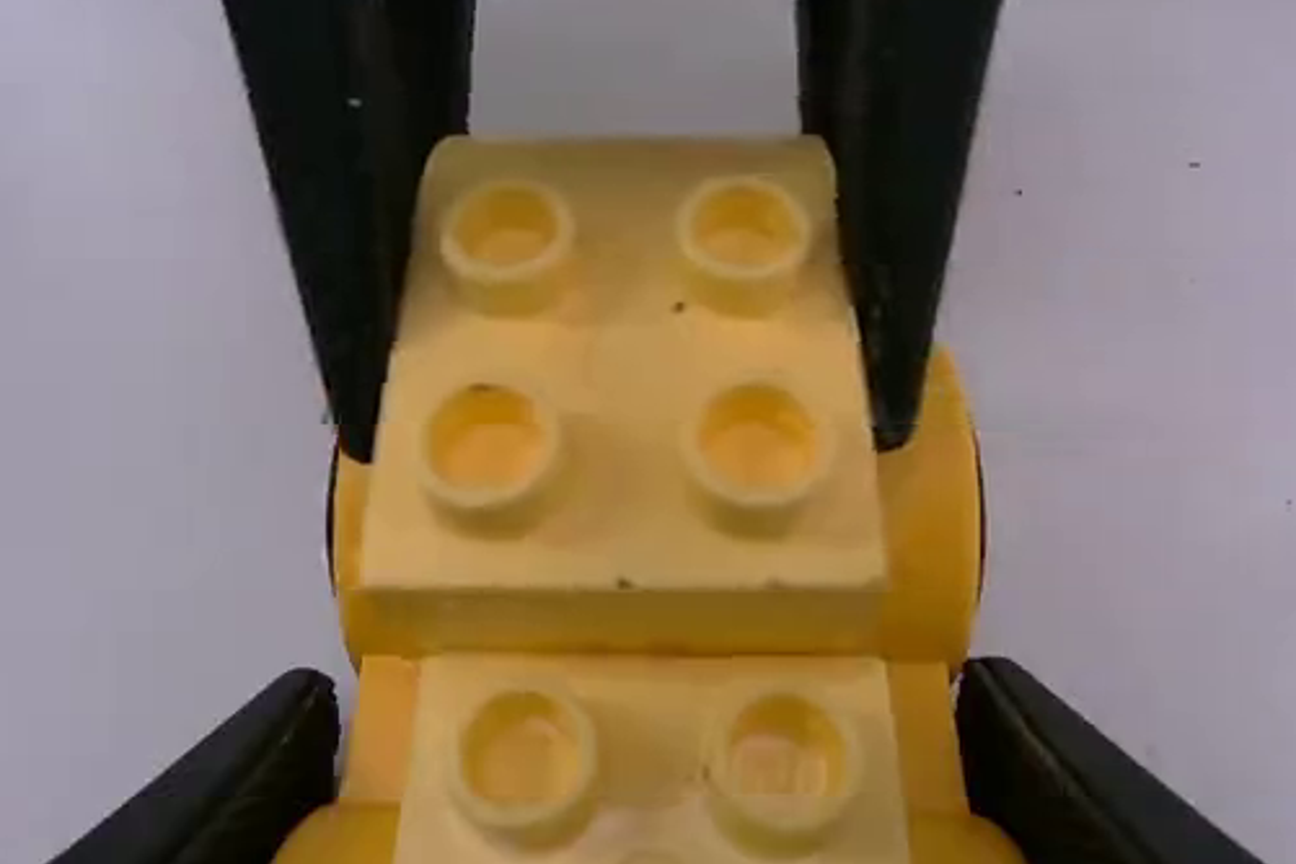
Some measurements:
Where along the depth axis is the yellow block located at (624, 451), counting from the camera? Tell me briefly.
The depth is 66mm.

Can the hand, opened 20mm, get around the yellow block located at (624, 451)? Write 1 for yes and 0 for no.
0

